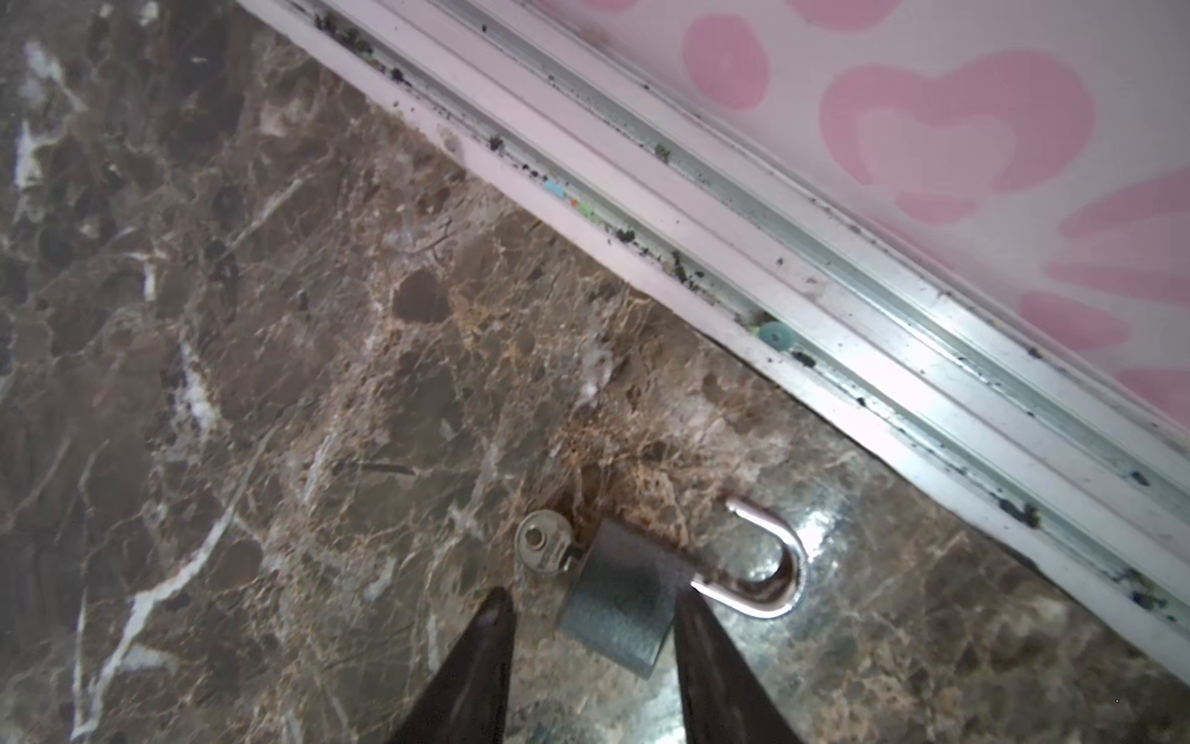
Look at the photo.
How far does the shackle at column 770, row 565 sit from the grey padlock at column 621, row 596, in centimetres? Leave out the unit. 4
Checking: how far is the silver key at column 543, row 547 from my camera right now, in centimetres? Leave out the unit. 12
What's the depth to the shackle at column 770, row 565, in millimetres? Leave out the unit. 120
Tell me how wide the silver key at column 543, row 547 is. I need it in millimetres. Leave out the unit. 16
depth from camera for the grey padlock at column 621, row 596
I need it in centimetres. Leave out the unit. 11
